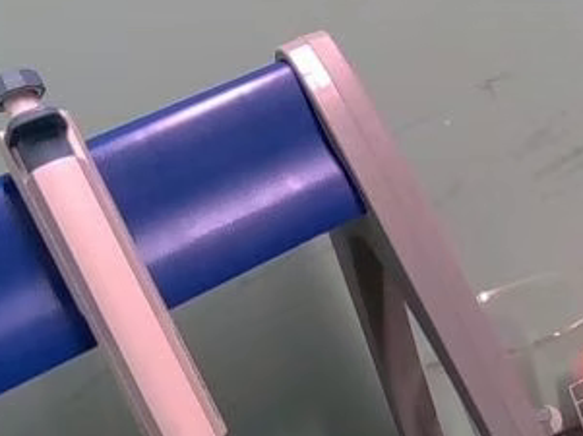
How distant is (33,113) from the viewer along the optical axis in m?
0.25

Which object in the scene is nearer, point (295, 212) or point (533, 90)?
point (295, 212)

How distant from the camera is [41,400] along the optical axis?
1.362 ft

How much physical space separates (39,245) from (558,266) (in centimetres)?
35.4

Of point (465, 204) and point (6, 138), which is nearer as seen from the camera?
point (6, 138)

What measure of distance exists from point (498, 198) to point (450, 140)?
0.05m

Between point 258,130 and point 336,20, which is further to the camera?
point 336,20

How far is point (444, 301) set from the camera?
0.963ft

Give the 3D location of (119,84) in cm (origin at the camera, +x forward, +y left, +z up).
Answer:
(41.7, 8.9, 7.0)

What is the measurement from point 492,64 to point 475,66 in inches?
0.51

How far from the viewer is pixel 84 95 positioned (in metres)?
0.41

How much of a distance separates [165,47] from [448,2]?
176 millimetres

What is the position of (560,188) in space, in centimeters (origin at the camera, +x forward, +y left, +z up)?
(49.9, -18.2, 2.0)

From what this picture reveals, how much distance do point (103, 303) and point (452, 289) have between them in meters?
0.13

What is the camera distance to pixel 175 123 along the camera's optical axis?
280mm

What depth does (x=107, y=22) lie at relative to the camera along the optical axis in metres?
0.41

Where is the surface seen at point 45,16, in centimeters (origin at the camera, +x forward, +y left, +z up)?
(40.6, 12.3, 10.1)

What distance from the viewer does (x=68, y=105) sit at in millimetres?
410

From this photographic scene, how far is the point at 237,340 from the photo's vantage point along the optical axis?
44.0 cm

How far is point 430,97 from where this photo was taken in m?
0.47

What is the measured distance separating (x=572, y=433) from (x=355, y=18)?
262mm
